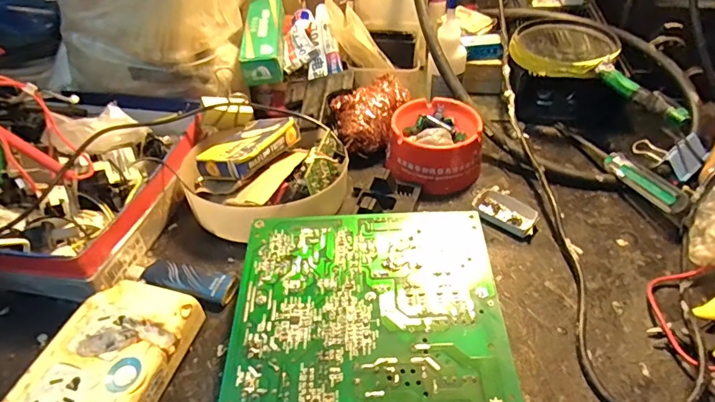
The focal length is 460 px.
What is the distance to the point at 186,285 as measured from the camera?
31.9 centimetres

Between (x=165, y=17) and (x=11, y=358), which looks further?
(x=165, y=17)

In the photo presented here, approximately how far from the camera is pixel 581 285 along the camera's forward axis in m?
0.32

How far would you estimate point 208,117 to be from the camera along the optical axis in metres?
0.40

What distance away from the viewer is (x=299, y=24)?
0.46m

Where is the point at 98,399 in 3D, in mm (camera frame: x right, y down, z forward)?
(-138, 106, 244)

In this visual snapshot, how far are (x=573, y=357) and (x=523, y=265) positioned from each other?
7.4 cm

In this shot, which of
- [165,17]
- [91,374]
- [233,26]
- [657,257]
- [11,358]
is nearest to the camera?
[91,374]

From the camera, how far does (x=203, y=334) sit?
0.993ft

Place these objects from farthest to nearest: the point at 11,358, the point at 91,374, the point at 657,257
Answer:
the point at 657,257, the point at 11,358, the point at 91,374

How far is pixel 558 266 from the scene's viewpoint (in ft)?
1.10

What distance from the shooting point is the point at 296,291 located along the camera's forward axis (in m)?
0.28

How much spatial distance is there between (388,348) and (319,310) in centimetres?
4.6

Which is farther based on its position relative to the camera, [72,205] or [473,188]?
[473,188]

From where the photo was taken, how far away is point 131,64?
408mm

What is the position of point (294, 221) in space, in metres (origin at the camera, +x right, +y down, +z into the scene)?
(-0.043, 0.014, 0.316)

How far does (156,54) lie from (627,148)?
17.41 inches

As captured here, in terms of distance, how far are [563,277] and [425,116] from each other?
182mm

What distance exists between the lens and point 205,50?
0.42 m

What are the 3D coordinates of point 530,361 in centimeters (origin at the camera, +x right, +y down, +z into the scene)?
(10.7, 10.0, 28.2)

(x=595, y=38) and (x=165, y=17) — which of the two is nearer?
(x=165, y=17)

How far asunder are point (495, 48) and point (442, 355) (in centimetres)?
35.0

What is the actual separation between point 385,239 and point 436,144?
0.396 feet
